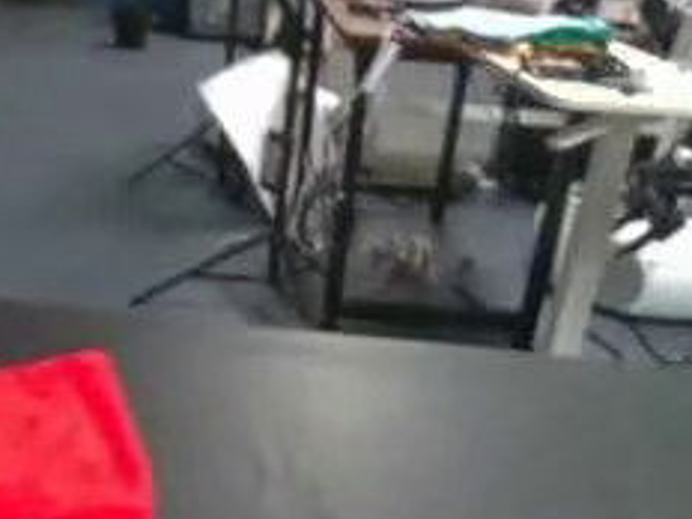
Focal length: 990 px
pixel column 19, row 380 z-depth:
54 cm.
depth to pixel column 255, row 347:
64 cm.
camera-nearest of pixel column 499, row 514 and pixel column 58, row 25:
Pixel column 499, row 514.
range to pixel column 377, row 401:
60 cm.
pixel column 433, row 499 depth (from camera):
51 cm.
